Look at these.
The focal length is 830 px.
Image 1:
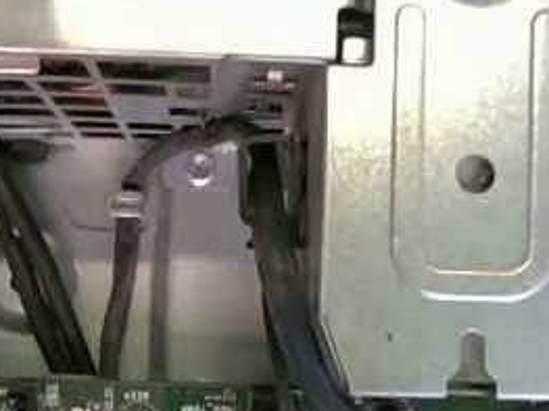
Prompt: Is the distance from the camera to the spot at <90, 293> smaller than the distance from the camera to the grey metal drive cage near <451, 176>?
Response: no

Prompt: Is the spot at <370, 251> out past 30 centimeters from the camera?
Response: no

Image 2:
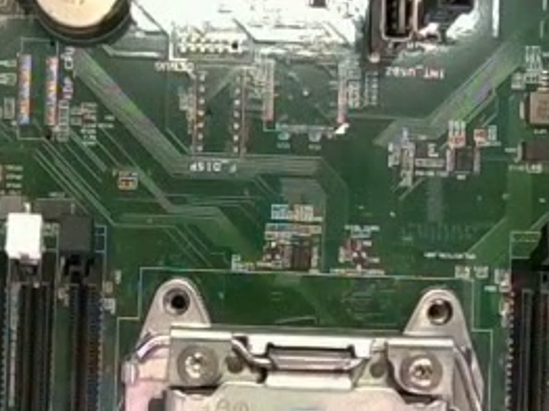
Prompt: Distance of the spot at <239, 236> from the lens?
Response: roughly 17.6 centimeters

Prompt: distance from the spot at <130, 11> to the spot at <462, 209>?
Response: roughly 8.2 centimeters

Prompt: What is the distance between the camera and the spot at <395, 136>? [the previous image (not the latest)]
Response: roughly 13.4 centimeters

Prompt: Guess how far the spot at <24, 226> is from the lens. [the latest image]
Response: roughly 15.4 centimeters

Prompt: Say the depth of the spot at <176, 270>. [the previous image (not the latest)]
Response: roughly 22.4 centimeters

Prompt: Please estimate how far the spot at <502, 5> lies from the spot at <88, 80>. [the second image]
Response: roughly 9.0 centimeters

